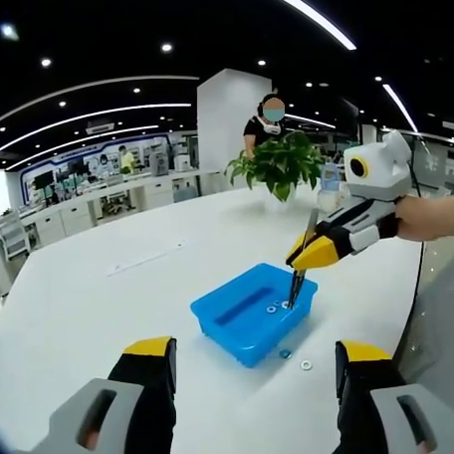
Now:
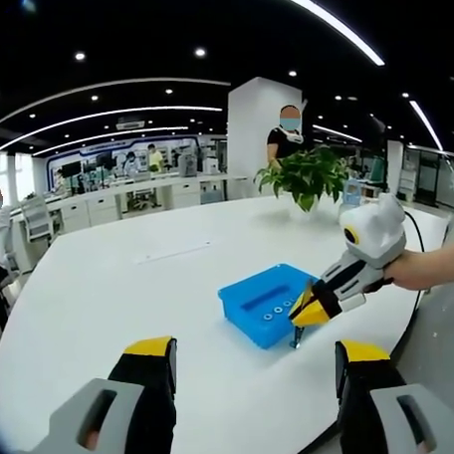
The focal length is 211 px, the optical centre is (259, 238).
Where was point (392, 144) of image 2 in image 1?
[366, 128]
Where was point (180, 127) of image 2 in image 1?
[150, 126]
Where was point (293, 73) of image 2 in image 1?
[262, 62]
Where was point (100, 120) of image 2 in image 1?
[69, 127]
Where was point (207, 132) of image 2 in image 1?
[178, 129]
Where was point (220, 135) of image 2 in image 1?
[191, 131]
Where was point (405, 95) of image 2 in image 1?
[378, 78]
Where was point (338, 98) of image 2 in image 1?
[308, 85]
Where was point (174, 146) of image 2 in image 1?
[146, 146]
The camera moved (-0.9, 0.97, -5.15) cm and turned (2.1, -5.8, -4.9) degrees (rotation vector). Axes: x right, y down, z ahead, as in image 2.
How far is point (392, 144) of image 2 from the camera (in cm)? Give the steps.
Same point in image 1: (366, 128)
Lens distortion: too large to triangulate
Depth by eye: about 449.3 cm
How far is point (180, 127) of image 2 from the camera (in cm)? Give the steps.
Same point in image 1: (150, 126)
Lens distortion: too large to triangulate
Depth by eye: about 490.5 cm
